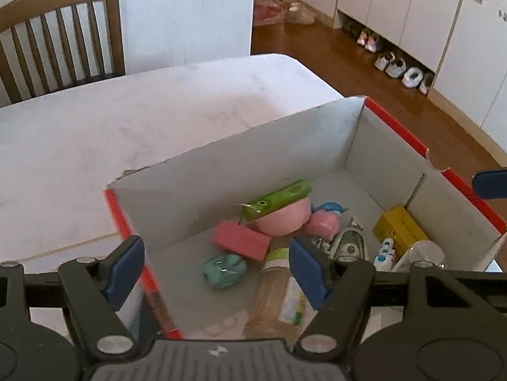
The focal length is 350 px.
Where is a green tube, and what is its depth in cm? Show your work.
Location: (274, 198)
Opposite edges: (241, 215), (310, 185)
Size in pixels = √((310 − 241)² + (215 − 185)²) = 75 px
True size ≈ 8.3 cm
Depth = focal length × true size ÷ size in pixels = 350 × 8.3 ÷ 75 = 38.7 cm
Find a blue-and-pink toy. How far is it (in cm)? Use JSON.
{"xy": [323, 219], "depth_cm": 32.2}
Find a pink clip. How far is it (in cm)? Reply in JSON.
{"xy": [240, 240], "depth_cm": 31.0}
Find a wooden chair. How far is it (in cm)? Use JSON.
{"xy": [54, 36], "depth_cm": 101.9}
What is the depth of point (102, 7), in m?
1.028
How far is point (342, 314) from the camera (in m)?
0.069
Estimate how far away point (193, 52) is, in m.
1.310
